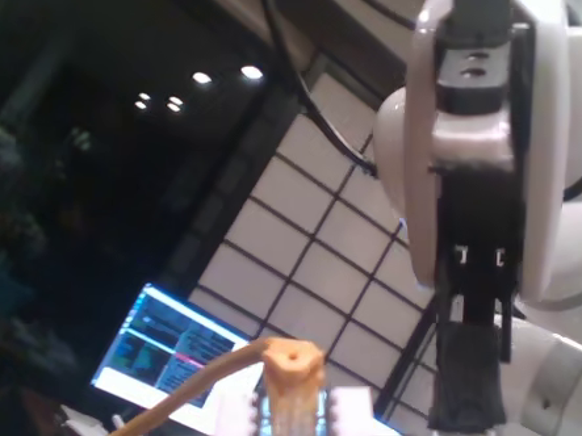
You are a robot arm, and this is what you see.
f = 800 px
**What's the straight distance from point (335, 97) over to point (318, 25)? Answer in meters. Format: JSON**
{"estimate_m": 0.25}

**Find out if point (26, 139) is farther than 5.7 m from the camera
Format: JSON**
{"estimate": false}

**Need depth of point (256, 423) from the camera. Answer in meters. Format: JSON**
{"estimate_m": 0.13}

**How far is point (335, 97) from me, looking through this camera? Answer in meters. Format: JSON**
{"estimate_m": 2.71}

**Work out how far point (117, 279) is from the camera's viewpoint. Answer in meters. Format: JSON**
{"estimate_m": 2.52}

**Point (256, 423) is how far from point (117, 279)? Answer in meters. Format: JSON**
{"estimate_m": 2.45}

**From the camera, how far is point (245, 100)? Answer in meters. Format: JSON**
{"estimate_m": 2.68}

